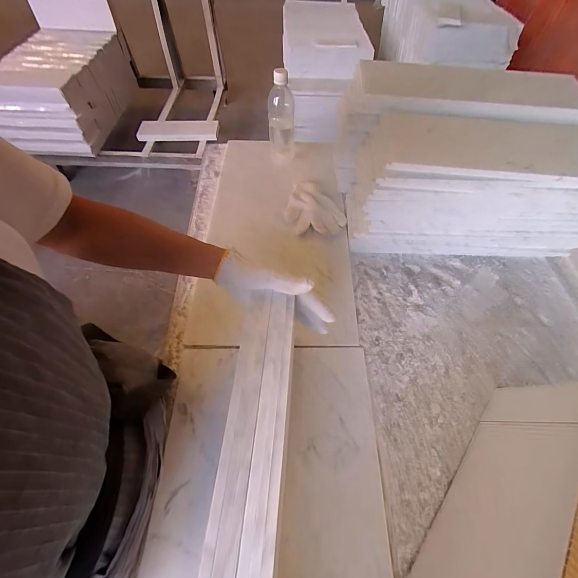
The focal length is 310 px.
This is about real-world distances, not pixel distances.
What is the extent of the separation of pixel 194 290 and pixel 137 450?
1.047ft

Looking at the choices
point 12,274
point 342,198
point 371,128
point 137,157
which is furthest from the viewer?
point 137,157

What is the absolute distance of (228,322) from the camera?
0.57m

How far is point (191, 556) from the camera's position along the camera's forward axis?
0.40 meters

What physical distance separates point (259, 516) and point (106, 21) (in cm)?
292.0

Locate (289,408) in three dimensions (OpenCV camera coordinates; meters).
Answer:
(0.004, 0.187, 0.500)

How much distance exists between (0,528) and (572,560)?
0.39 metres

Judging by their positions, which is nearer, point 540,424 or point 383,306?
point 540,424

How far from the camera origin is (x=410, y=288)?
0.61 metres

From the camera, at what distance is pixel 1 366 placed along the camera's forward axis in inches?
7.45

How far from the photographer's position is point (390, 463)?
1.496 ft

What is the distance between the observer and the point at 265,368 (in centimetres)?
36.7

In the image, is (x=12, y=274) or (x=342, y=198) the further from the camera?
(x=342, y=198)

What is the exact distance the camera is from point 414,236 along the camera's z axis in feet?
1.92

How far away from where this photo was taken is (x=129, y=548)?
32.9cm

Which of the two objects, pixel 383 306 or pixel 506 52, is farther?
pixel 506 52

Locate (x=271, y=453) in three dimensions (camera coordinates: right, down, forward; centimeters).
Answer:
(-1.6, 16.6, 32.4)

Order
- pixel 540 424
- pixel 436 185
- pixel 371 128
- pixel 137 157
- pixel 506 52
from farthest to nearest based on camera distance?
1. pixel 137 157
2. pixel 506 52
3. pixel 371 128
4. pixel 436 185
5. pixel 540 424

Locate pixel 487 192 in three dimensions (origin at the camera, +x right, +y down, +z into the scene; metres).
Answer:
(0.325, -0.158, 0.485)

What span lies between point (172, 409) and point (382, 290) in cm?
42.2

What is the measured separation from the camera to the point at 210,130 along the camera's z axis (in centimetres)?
206.1

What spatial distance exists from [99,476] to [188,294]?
37.6 centimetres

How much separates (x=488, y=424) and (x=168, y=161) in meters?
2.12
